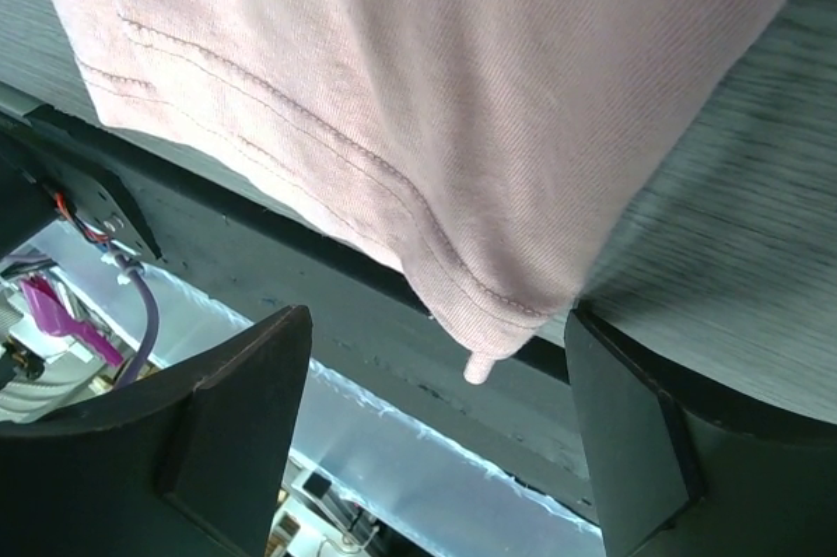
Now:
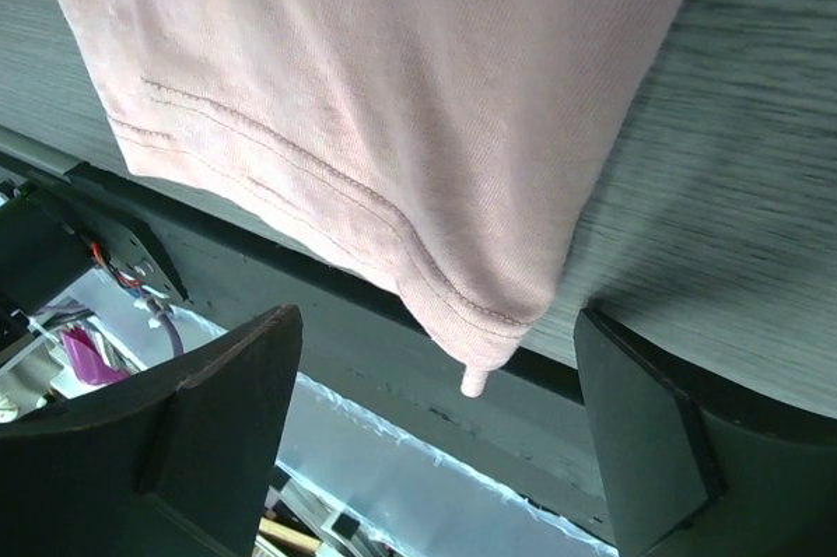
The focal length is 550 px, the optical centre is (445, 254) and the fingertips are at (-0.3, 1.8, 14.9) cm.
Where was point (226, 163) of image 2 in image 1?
[213, 118]
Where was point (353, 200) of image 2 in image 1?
[359, 169]
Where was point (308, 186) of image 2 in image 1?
[308, 151]
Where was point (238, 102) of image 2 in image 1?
[232, 51]
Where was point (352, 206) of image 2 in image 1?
[357, 175]
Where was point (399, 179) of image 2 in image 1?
[417, 151]
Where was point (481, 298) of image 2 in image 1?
[501, 285]
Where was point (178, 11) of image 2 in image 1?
out of view
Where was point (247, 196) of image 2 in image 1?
[234, 155]
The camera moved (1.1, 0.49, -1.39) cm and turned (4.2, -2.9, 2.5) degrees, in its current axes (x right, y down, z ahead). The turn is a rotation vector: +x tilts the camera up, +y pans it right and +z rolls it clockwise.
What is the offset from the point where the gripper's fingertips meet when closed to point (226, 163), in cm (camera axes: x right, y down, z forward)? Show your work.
In image 1: (213, 118)
Lens distortion: small
Corrected for the turn = (213, 118) rotated by (-4.2, 2.9, -2.5) degrees = (244, 172)
Disparity in x = 244 - 226 = 18 px
Pixels from centre = 244 - 445 = -201 px
Depth = (focal length * move right - pixels from centre * move ahead) / disparity = (550 * 1.1 - (-201) * (-1.39)) / 18 = (605 - 279.39) / 18 = 325.61 / 18 = 18.1 cm
Right of the camera = (x - centre x) * depth / focal length = (226 - 445) * 18.1 / 550 = -7.2 cm
Down from the camera = (y - centre y) * depth / focal length = (163 - 254) * 18.1 / 550 = -3.0 cm
Offset = (right, down, depth) - fingertips = (-7.2, -3.0, 18.1) - (-0.3, 1.8, 14.9) = (-6.9, -4.8, 3.2) cm
Between the fingers? no
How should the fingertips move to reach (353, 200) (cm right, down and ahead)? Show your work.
In image 1: (359, 169)
Lens distortion: small
Corrected for the turn = (359, 169) rotated by (-4.2, 2.9, -2.5) degrees = (385, 213)
Disparity in x = 385 - 353 = 32 px
Pixels from centre = 385 - 445 = -60 px
Depth = (focal length * move right - pixels from centre * move ahead) / disparity = (550 * 1.1 - (-60) * (-1.39)) / 32 = (605 - 83.4) / 32 = 521.6 / 32 = 16.3 cm
Right of the camera = (x - centre x) * depth / focal length = (353 - 445) * 16.3 / 550 = -2.7 cm
Down from the camera = (y - centre y) * depth / focal length = (200 - 254) * 16.3 / 550 = -1.6 cm
Offset = (right, down, depth) - fingertips = (-2.7, -1.6, 16.3) - (-0.3, 1.8, 14.9) = (-2.4, -3.4, 1.4) cm
Between the fingers? no
